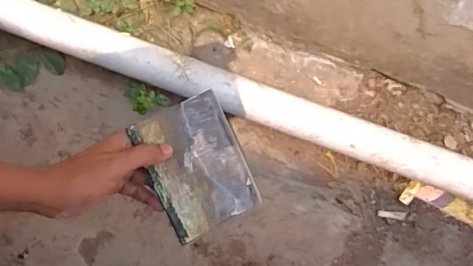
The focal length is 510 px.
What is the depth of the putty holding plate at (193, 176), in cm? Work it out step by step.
Opposite edges: (164, 108), (220, 224)
Actual size ≈ 11.9 cm
Apparent size = √((220 - 164)² + (224 - 108)²) = 129 px
Distance = focal length × actual size / apparent size = 510 × 11.9 / 129 = 47.0 cm
